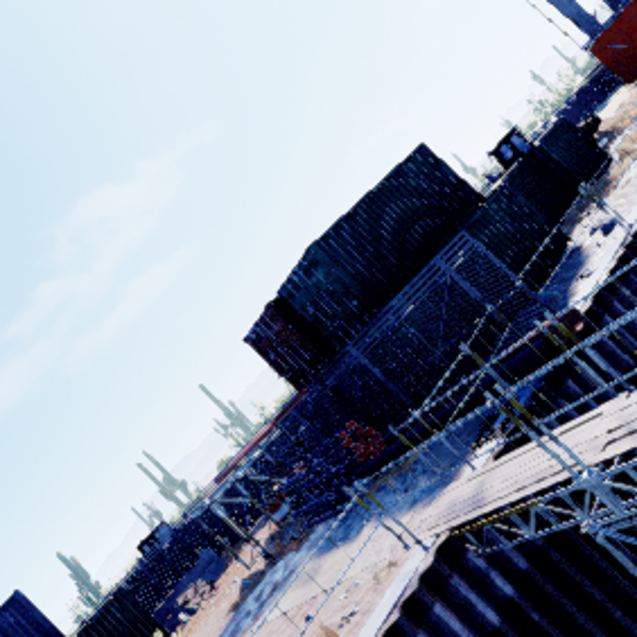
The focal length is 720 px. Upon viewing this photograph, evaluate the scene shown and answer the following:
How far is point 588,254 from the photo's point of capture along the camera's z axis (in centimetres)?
1809

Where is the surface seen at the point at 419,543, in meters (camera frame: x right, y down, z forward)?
(1.44, 3.35, 10.70)

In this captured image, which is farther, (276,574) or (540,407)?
(276,574)

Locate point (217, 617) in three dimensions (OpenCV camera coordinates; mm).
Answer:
(-3187, 9344, 21960)

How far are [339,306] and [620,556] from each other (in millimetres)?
11847

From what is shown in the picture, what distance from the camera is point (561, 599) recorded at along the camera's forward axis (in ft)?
35.0

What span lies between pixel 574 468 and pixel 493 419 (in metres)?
4.51

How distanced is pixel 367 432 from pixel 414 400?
5.07 ft

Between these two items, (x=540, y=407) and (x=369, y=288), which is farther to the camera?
(x=369, y=288)

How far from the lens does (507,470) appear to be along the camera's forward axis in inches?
410

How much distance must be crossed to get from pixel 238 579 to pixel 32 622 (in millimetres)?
7110

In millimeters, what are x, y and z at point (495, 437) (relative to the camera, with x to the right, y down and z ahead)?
(2896, 2007, 12196)

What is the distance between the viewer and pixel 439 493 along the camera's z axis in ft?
40.4

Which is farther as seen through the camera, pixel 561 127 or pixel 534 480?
pixel 561 127

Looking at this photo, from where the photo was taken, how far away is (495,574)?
10.4 m

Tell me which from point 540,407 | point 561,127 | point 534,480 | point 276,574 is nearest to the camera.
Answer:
point 534,480

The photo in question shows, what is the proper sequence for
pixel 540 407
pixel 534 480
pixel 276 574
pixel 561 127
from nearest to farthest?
pixel 534 480 → pixel 540 407 → pixel 276 574 → pixel 561 127

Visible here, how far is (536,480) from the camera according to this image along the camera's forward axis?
9.23 metres

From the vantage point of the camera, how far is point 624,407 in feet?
28.8

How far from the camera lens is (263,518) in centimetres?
3095

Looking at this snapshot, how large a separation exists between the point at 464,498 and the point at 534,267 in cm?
1029

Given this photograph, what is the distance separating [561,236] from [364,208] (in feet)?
18.2

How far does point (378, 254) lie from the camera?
64.9 ft
